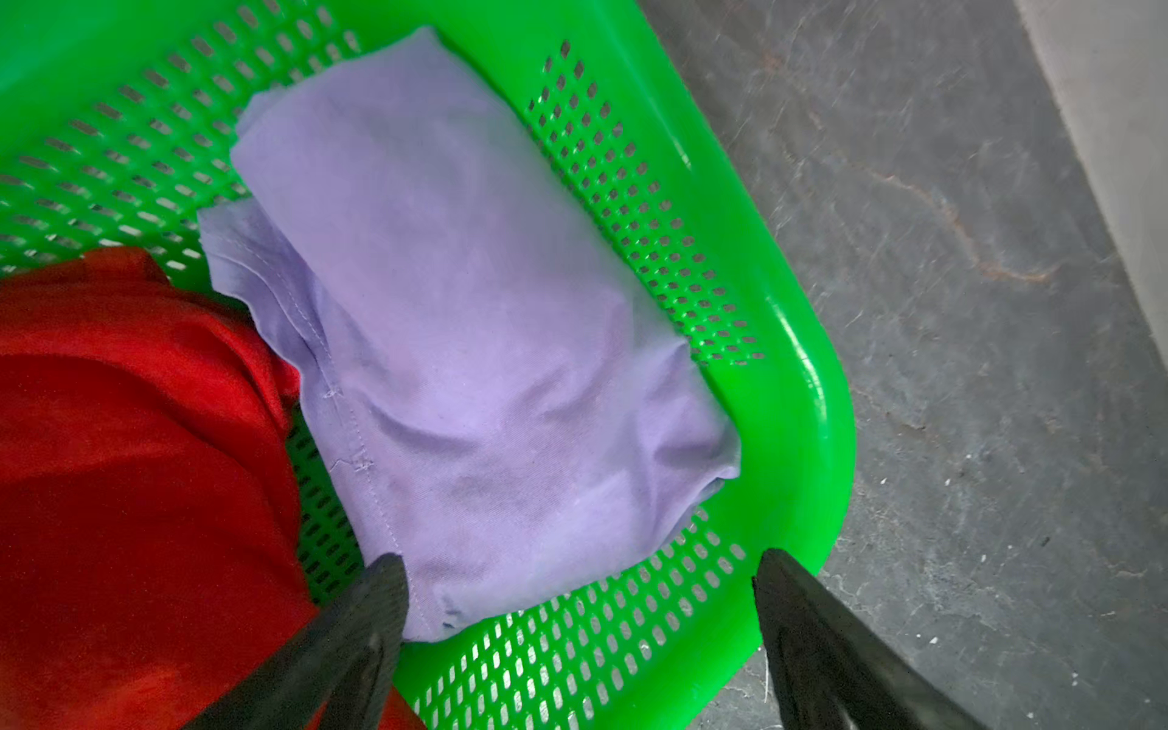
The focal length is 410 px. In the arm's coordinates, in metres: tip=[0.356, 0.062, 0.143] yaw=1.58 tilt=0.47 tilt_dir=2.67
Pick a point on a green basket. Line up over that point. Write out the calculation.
Green basket: pixel (789, 378)
Spot straight below the gripper: (538, 474)
Error right in the image ≈ 0.091 m
Error up in the image ≈ 0.037 m
Image right, in the arm's axes = (cos(yaw), sin(yaw)) = (cos(1.58), sin(1.58)) = (-0.009, 1.000)
Image up, in the arm's axes = (-sin(yaw), cos(yaw)) = (-1.000, -0.009)
Move = error right × image right + error up × image up = 0.091 × (-0.009, 1.000) + 0.037 × (-1.000, -0.009) = (-0.038, 0.091) m
Target = tip + move = (0.356, 0.062) + (-0.038, 0.091) = (0.318, 0.153) m
Length of the move = √((-0.038)² + 0.091²) = 0.099 m
Lined up before the move (within 0.02 m)? 0.099 ≥ 0.02, so no
